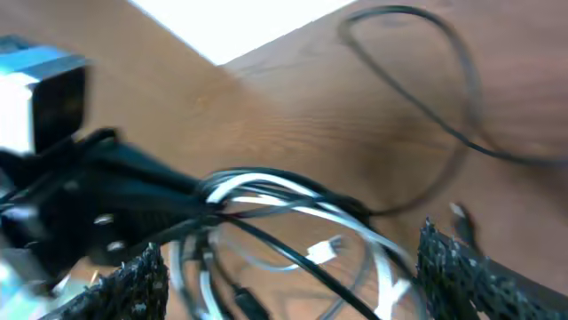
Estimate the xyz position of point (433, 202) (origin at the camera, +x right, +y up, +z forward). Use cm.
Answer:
(15.4, -4.4, 28.9)

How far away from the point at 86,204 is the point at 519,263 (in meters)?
0.30

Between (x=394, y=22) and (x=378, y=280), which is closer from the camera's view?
(x=378, y=280)

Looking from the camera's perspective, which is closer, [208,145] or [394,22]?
[394,22]

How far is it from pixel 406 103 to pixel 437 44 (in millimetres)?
91

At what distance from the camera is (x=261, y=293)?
1.321 feet

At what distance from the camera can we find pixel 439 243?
0.08 m

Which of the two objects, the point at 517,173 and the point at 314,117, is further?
the point at 314,117

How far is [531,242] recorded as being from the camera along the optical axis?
22.2cm

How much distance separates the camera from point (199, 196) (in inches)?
6.85

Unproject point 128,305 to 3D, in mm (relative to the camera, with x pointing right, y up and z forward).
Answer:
(-38, -36, 70)

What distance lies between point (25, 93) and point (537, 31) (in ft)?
1.37

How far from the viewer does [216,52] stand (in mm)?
974

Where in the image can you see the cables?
(284, 192)

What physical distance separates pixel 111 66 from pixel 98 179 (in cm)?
83.5

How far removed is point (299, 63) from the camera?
0.62m

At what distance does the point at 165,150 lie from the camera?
37.32 inches

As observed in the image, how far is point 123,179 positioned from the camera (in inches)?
6.65
